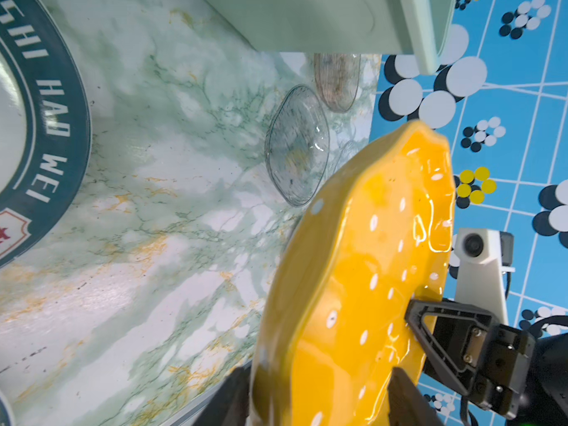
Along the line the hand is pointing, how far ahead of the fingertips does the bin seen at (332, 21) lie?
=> Roughly 20.8 cm
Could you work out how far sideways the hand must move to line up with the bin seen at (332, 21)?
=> Right by 1.5 cm
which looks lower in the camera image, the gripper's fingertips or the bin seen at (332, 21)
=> The gripper's fingertips
